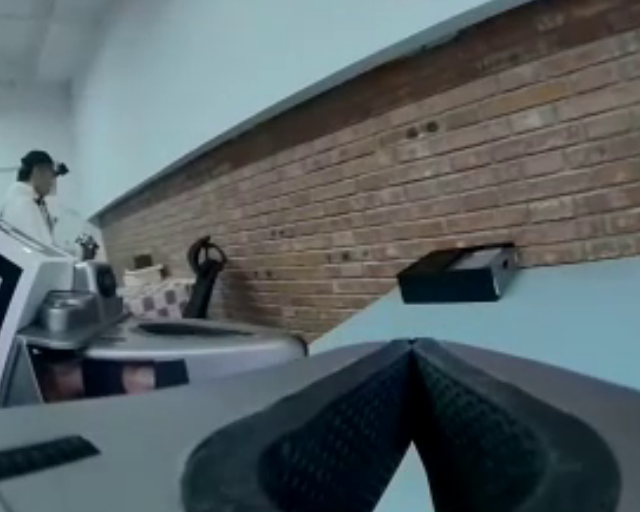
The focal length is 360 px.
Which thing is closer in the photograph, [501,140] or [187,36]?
[501,140]

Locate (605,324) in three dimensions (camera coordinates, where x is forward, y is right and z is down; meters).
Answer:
(0.475, 0.452, 0.139)

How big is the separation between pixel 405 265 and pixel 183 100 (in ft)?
4.444

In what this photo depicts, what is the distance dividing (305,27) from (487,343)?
1.026 m

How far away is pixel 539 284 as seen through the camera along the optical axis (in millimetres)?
721

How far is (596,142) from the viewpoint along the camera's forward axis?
62.4 cm

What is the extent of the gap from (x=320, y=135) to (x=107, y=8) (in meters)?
2.751

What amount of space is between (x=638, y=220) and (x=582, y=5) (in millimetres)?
538

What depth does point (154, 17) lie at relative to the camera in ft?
5.897

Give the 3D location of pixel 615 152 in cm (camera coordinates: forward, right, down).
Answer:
(59.9, 65.7, -20.7)

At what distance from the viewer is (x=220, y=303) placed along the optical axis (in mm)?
2150

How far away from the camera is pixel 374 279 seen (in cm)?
124.5

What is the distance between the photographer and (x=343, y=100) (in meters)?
1.122

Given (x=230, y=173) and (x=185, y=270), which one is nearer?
(x=230, y=173)

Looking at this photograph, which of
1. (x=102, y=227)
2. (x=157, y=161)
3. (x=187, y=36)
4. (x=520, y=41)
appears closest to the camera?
(x=520, y=41)

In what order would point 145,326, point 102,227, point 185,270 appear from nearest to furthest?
1. point 145,326
2. point 185,270
3. point 102,227

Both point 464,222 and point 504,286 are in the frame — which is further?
point 464,222

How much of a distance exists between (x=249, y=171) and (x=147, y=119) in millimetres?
961

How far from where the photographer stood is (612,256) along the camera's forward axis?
673mm

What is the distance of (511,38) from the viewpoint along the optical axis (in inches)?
26.84

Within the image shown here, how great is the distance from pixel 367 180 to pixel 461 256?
1.378 ft

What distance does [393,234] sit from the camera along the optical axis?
1.131 m

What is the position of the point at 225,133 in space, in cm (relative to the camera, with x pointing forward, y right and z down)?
(148.3, -41.8, -50.3)
